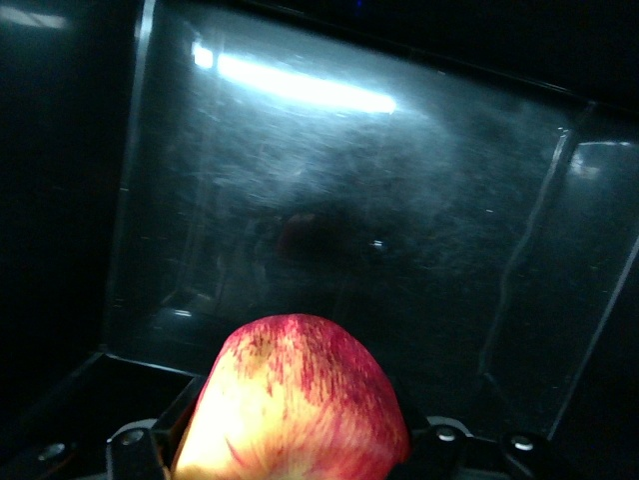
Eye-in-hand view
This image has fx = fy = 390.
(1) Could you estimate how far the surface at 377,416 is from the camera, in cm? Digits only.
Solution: 10
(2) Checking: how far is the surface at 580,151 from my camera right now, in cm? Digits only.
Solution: 21
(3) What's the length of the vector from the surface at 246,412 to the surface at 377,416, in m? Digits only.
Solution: 0.03
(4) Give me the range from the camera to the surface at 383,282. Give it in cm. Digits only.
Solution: 23
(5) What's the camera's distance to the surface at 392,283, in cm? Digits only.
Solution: 23
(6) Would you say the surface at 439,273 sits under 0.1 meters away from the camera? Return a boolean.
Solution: False
